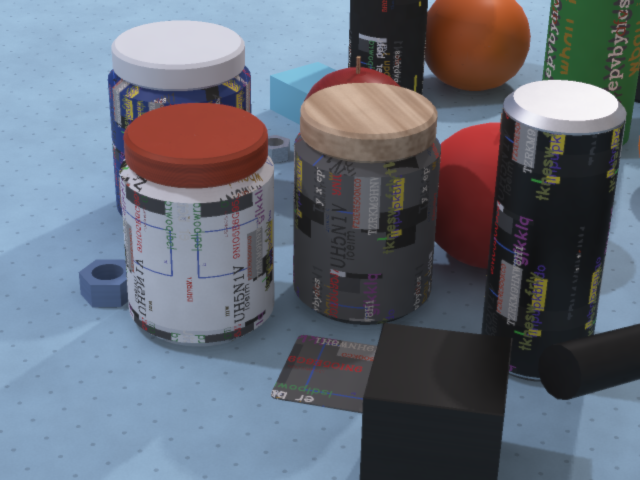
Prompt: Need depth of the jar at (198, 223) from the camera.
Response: The depth at the jar at (198, 223) is 57.1 centimetres.

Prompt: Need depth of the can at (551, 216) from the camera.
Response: The depth at the can at (551, 216) is 54.4 centimetres.

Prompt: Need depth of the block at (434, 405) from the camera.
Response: The depth at the block at (434, 405) is 48.2 centimetres.

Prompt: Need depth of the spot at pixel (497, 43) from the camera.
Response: The depth at the spot at pixel (497, 43) is 85.8 centimetres.

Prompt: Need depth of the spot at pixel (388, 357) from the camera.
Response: The depth at the spot at pixel (388, 357) is 51.0 centimetres.

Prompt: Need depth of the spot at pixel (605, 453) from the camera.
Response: The depth at the spot at pixel (605, 453) is 54.5 centimetres.

